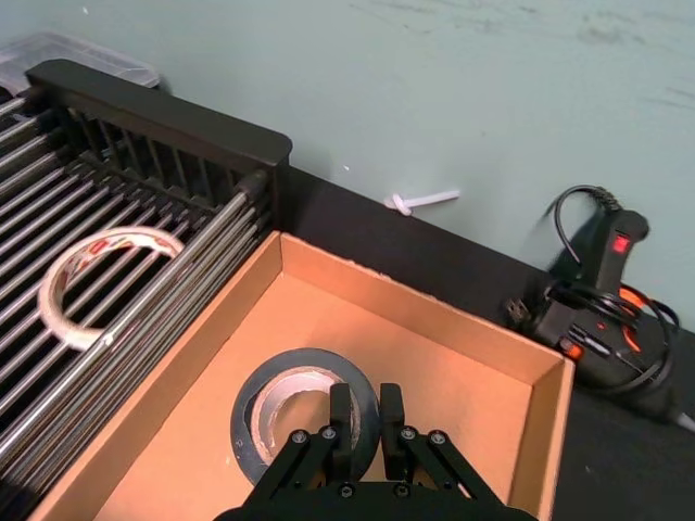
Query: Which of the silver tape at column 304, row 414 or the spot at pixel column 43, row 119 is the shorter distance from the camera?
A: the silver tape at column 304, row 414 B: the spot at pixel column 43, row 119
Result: A
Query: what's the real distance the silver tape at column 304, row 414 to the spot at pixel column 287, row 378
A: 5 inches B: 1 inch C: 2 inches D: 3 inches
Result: D
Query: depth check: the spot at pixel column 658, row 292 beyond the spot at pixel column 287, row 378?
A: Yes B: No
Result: A
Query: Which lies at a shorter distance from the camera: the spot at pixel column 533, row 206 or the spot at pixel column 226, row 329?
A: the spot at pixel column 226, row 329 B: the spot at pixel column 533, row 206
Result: A
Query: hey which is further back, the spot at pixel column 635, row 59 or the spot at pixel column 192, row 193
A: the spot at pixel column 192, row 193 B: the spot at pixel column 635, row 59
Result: A
